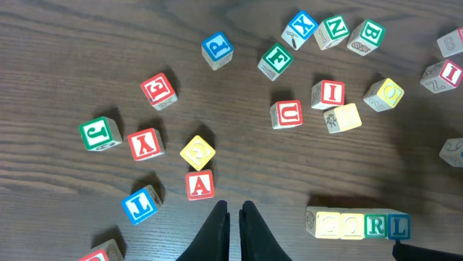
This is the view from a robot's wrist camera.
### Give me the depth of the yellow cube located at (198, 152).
About 26.7 cm.

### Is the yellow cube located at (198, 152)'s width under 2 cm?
No.

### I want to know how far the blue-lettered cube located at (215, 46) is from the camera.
About 28.1 cm.

